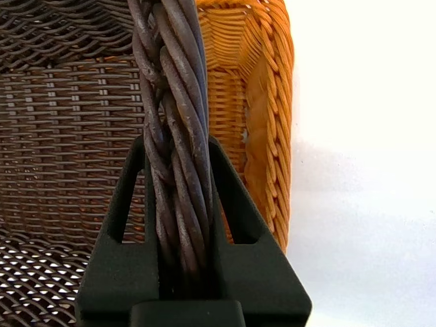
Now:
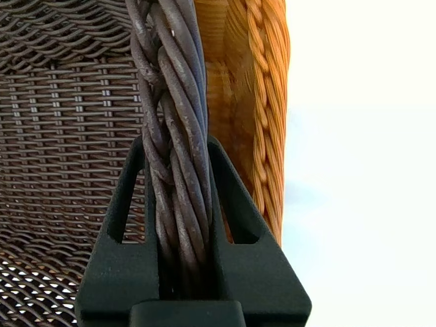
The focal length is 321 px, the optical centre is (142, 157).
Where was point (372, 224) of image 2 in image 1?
[357, 209]
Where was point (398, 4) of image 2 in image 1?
[369, 26]
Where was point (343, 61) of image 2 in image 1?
[327, 72]
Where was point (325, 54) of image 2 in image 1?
[313, 66]
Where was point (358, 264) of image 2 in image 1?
[347, 246]
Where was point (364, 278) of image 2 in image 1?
[353, 258]
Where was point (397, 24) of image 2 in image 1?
[369, 42]
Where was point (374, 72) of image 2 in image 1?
[353, 81]
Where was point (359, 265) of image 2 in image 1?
[348, 247]
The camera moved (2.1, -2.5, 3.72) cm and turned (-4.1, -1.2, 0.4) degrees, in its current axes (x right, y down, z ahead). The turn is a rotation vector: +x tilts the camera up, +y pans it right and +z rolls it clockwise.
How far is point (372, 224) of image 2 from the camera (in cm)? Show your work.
Same point in image 1: (357, 209)
Lens distortion: small
With the camera's turn undone = (357, 209) rotated by (4.1, 1.2, -0.4) degrees = (365, 185)
Parallax in y = 185 - 224 = -39 px
Pixels from centre = 185 - 157 = 28 px
Depth = (focal length * move down - pixels from centre * move ahead) / parallax = (321 * (-2.5) - 28 * 3.72) / (-39) = (-802.5 - 104.16) / (-39) = -906.66 / (-39) = 23.2 cm
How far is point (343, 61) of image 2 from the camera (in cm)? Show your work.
Same point in image 1: (327, 72)
Lens distortion: small
With the camera's turn undone = (327, 72) rotated by (4.1, 1.2, -0.4) degrees = (340, 44)
Parallax in y = 44 - 61 = -17 px
Pixels from centre = 44 - 157 = -113 px
Depth = (focal length * move down - pixels from centre * move ahead) / parallax = (321 * (-2.5) - (-113) * 3.72) / (-17) = (-802.5 - (-420.36)) / (-17) = -382.14 / (-17) = 22.5 cm
